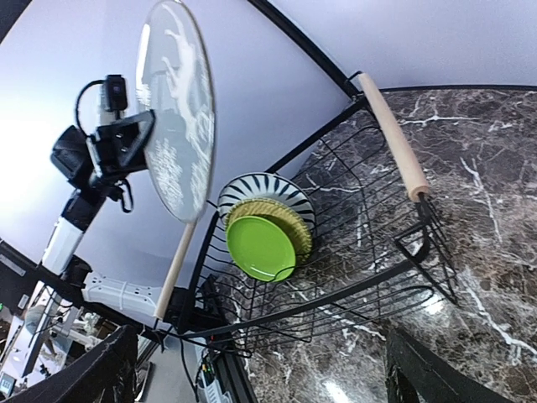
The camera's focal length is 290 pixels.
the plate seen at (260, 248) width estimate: 5.8 inches.
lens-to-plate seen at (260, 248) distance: 21.7 inches.
